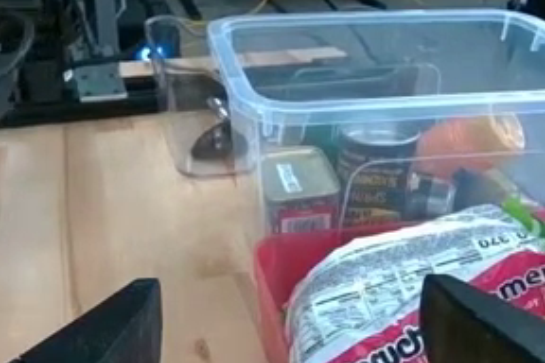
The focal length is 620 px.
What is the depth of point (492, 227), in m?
0.271
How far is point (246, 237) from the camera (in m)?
0.480
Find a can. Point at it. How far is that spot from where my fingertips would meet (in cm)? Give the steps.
Where the fingertips would meet: pixel (308, 314), depth ≈ 10.9 cm
Can: pixel (301, 190), depth ≈ 36.3 cm
Ahead = object depth − fingertip depth = 36.3 − 10.9 = 25.4 cm
Right of the fingertips ≈ 2.0 cm
Down from the fingertips ≈ -3.0 cm
Total distance = √(ahead² + right² + down²) = √(25.4² + 2.0² + (-3.0)²) = 25.7 cm
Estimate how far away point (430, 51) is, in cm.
49.3
